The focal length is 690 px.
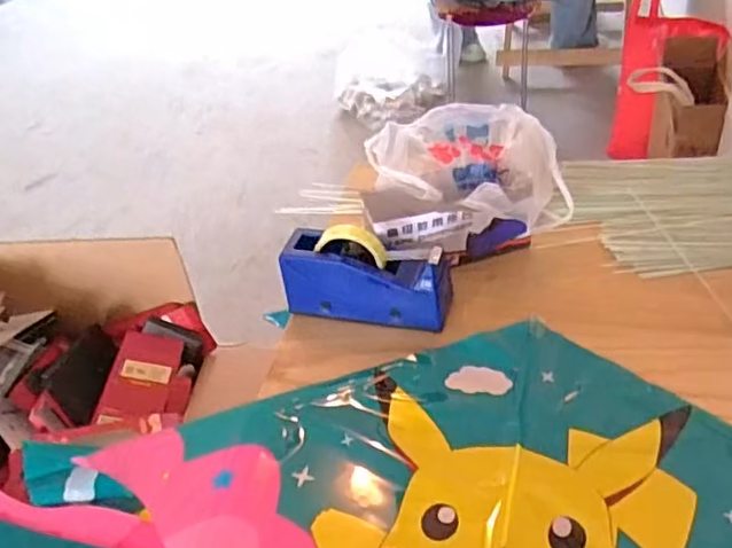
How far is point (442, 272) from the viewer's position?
821mm

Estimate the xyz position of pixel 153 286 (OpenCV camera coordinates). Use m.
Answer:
(-0.363, 0.021, 1.179)

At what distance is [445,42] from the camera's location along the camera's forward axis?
2.535 m

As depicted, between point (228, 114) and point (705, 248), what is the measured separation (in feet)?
6.763

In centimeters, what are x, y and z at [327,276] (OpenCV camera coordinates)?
(-4.7, 0.4, 85.1)

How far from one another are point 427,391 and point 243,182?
153.3cm

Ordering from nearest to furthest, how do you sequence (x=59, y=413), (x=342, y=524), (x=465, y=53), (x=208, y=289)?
(x=342, y=524)
(x=59, y=413)
(x=208, y=289)
(x=465, y=53)

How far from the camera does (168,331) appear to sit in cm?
117.6

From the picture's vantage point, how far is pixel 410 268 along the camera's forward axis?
840 mm

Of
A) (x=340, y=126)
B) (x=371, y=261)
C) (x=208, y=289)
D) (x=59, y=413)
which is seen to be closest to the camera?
(x=371, y=261)

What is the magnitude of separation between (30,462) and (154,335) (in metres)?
0.292

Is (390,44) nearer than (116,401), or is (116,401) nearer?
(116,401)

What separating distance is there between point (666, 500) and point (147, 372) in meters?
0.803

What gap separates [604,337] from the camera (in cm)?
83.8

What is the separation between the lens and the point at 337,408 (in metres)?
0.771

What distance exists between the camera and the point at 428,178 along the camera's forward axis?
91.5 cm

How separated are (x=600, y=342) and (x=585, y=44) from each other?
207.4cm

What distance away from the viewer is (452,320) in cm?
86.6

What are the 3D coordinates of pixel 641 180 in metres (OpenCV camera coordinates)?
(0.401, -0.136, 1.002)

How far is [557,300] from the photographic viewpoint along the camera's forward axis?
88.3 cm

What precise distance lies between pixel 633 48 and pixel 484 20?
434mm

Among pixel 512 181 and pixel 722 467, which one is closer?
pixel 722 467

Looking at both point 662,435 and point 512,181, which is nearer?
point 662,435
